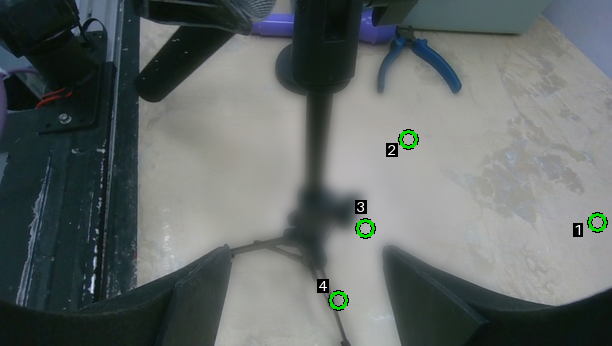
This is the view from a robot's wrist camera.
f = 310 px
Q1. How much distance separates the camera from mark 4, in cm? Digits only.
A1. 30.9

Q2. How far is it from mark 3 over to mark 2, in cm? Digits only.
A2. 14.1

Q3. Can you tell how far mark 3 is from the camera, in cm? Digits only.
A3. 34.8

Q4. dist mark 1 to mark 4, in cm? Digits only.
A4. 31.5

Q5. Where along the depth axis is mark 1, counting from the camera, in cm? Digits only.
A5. 35.7

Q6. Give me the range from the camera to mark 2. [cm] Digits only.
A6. 41.2

